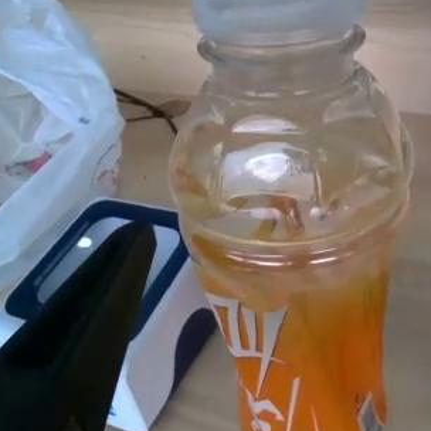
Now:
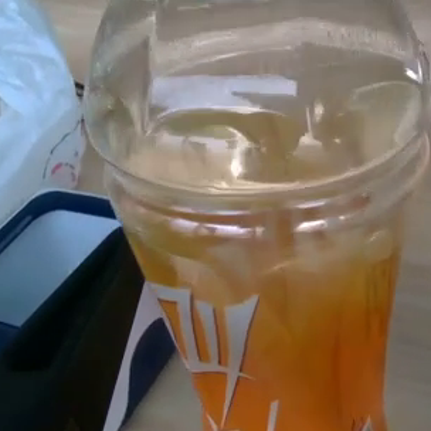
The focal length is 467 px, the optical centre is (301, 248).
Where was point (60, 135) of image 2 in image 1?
[105, 148]
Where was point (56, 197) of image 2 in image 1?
[107, 206]
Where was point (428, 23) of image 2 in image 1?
out of view
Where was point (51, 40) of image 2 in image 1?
[94, 59]
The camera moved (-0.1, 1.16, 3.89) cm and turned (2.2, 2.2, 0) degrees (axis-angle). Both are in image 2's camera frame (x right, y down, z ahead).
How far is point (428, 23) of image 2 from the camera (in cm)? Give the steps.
In image 1: out of view, so can't triangulate
Depth by eye ≈ 39.9 cm
